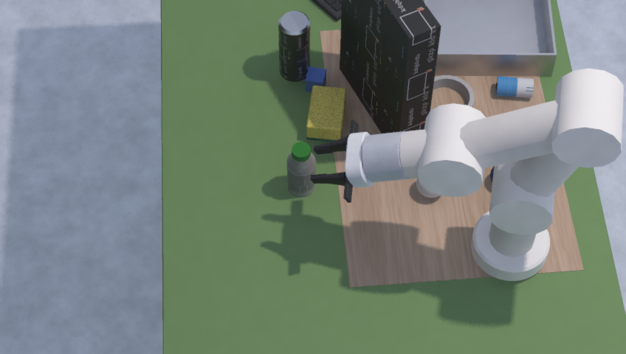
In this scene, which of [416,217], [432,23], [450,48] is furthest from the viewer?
[450,48]

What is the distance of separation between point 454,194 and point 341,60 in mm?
458

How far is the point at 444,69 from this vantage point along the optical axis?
2.350 m

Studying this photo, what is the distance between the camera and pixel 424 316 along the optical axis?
2.101m

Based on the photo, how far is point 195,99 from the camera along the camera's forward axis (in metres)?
2.333

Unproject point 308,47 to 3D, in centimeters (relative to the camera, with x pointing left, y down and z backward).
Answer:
(0.7, -21.9, -229.8)

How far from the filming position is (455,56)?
91.31 inches

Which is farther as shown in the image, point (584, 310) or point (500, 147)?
point (584, 310)

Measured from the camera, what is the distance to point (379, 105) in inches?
88.39

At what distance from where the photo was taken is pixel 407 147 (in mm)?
1965

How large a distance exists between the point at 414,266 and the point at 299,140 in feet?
1.002

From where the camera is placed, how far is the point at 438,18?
2431 millimetres

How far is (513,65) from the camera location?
2.338m

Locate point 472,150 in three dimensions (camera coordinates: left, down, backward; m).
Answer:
(-0.224, -0.037, -1.919)

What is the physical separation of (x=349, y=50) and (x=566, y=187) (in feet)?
1.395

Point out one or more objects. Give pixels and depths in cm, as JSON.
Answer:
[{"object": "block", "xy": [314, 78], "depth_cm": 231.9}, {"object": "box", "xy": [390, 60], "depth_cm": 211.5}]

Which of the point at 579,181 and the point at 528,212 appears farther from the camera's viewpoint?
the point at 579,181

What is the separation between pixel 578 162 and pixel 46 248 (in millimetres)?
1526
